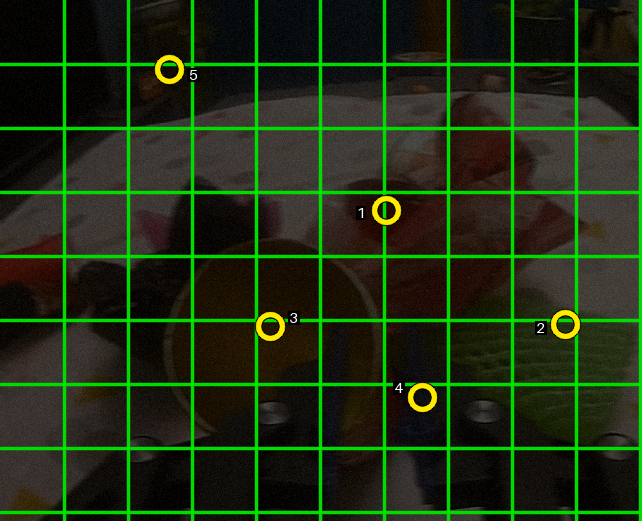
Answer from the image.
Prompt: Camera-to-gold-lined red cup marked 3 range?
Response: 16 cm.

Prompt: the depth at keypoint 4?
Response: 9 cm.

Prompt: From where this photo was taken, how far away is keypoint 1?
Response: 18 cm.

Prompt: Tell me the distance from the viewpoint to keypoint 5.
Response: 213 cm.

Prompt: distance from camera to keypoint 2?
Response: 16 cm.

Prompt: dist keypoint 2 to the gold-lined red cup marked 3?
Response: 12 cm.

